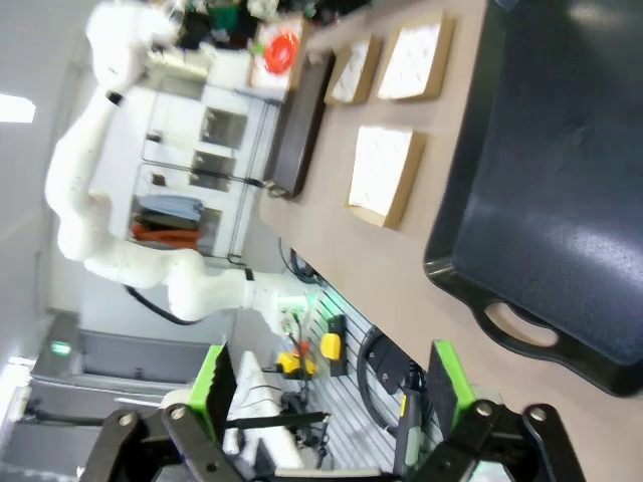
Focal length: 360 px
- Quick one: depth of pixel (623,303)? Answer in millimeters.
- 220 millimeters
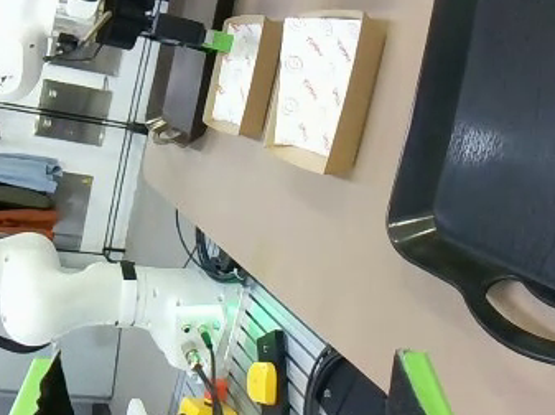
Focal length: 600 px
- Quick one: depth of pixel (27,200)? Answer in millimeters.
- 3955 millimeters
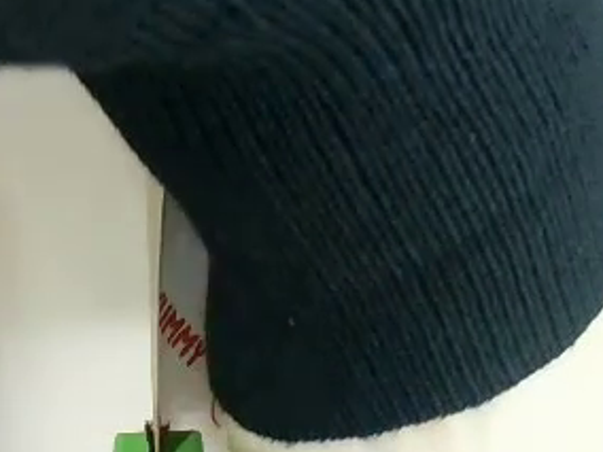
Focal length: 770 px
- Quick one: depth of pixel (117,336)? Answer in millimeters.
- 340 millimeters
